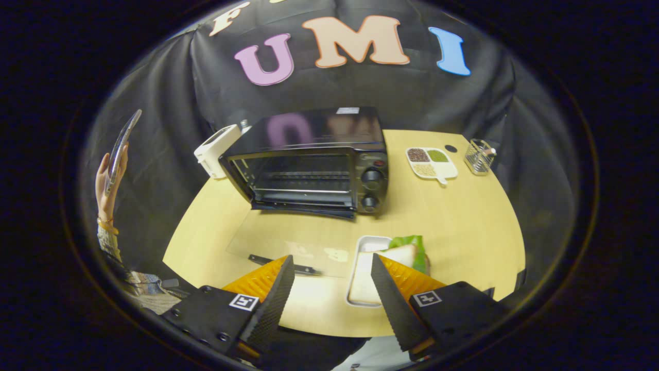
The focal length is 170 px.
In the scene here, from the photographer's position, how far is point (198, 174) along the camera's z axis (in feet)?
2.376

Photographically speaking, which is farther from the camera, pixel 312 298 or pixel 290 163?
pixel 290 163

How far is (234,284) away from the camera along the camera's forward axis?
8.2cm

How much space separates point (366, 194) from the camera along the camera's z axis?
30.6cm

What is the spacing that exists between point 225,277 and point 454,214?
588 millimetres

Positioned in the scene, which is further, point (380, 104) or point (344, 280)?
point (380, 104)

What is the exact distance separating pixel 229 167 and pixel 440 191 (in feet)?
1.734

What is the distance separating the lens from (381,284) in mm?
107

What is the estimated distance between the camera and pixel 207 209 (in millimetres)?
472

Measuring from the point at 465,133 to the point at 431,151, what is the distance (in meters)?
0.326

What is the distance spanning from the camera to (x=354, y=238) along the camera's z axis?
13.43 inches

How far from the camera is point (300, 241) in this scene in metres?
0.350

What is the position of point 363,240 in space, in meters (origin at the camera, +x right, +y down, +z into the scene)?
(0.059, 0.111, 0.325)

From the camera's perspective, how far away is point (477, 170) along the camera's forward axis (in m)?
0.408

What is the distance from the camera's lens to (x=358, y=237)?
344 mm

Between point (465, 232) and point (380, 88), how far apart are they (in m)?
0.627

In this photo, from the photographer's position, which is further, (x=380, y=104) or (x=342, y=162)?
(x=380, y=104)

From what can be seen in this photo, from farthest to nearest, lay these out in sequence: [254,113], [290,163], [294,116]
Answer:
[254,113], [290,163], [294,116]

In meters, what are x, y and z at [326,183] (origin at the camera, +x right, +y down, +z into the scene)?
(-0.018, -0.024, 0.391)

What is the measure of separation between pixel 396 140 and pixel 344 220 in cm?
45.2

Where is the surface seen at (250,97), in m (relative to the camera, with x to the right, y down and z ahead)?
(-0.399, -0.519, 0.612)

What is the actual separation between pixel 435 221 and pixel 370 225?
15.9 centimetres

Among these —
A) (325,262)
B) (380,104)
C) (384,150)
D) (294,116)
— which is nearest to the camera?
(384,150)
